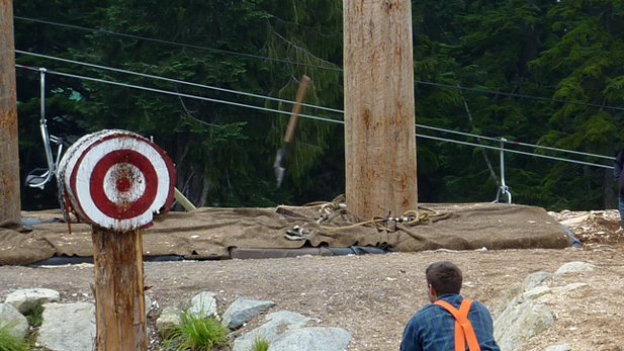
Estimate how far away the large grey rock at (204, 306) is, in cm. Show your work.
Edges: (188, 309), (217, 309)
Real size ≈ 28.3 cm
Size in the image = 217 - 188 = 29 px
Focal length ≈ 1890 px
Depth = focal length × real size / size in the image = 1890 × 28.3 / 29 = 1844.4 cm
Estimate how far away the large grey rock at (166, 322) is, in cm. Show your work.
Edges: (156, 330), (179, 310)
Real size ≈ 28.2 cm
Size in the image = √((179 - 156)² + (330 - 310)²) = 30 px
Depth = focal length × real size / size in the image = 1890 × 28.2 / 30 = 1776.6 cm
